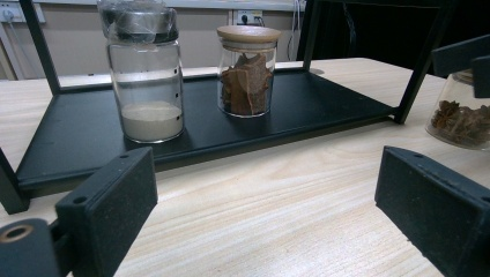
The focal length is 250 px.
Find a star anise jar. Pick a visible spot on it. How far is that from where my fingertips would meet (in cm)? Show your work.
Where the fingertips would meet: pixel (266, 155), depth ≈ 11.4 cm
Star anise jar: pixel (249, 42), depth ≈ 23.9 cm
Ahead = object depth − fingertip depth = 23.9 − 11.4 = 12.5 cm
Right of the fingertips ≈ -0.5 cm
Down from the fingertips ≈ -10.0 cm
Straight-line distance = √(ahead² + right² + down²) = √(12.5² + (-0.5)² + (-10.0)²) = 16.0 cm
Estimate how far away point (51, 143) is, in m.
0.22
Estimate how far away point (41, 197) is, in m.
0.18
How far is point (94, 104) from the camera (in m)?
0.29
